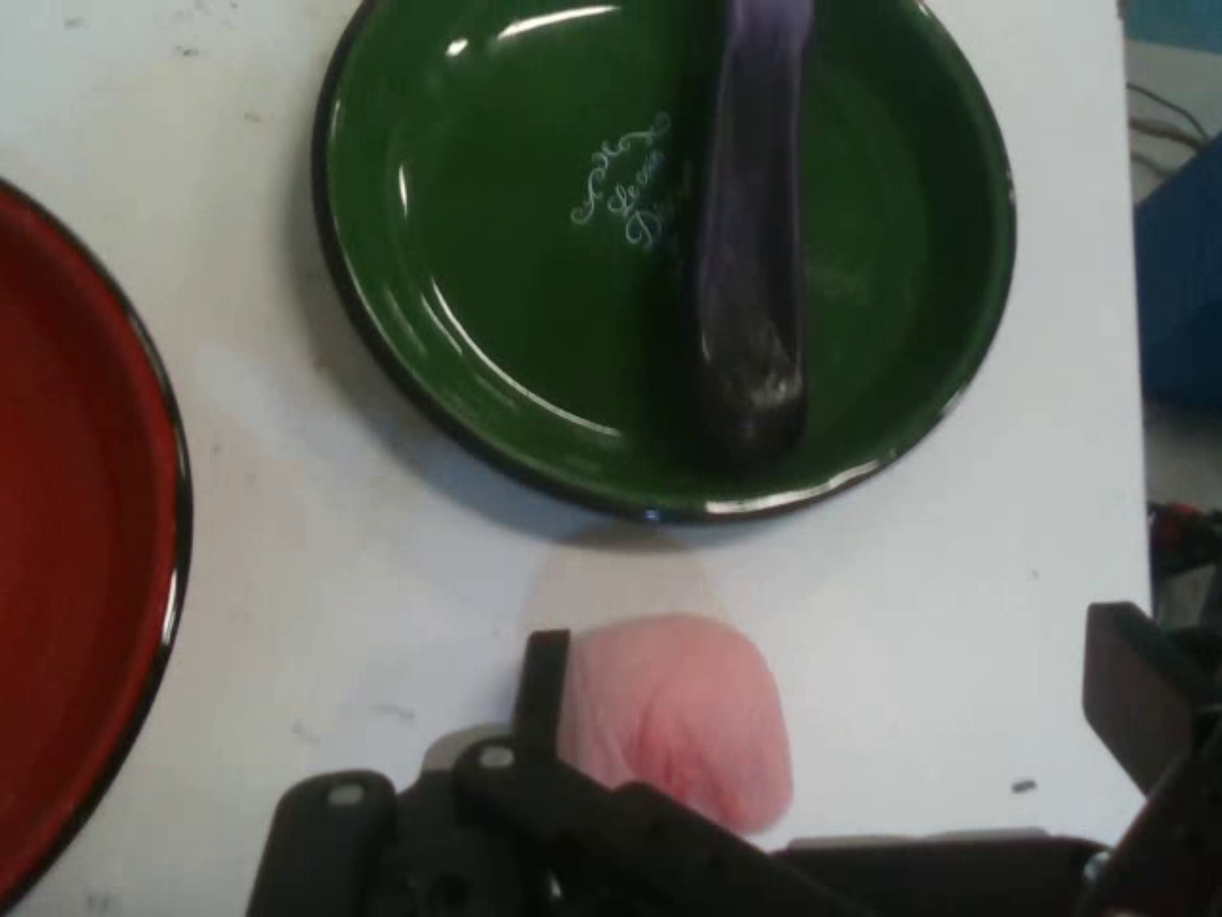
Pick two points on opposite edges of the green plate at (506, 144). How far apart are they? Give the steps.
True size ≈ 21.7 cm
Opposite edges: (329, 259), (1012, 259)
Size in pixels = 1012 - 329 = 683 px
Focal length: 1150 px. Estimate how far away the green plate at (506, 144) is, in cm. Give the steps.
Depth = focal length · true size / size in pixels = 1150 · 21.7 / 683 = 36.5 cm
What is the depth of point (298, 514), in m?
0.347
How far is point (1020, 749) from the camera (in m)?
0.361
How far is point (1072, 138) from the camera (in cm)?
43.3
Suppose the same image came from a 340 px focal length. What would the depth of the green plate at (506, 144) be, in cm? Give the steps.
Depth = focal length · true size / size in pixels = 340 · 21.7 / 683 = 10.8 cm
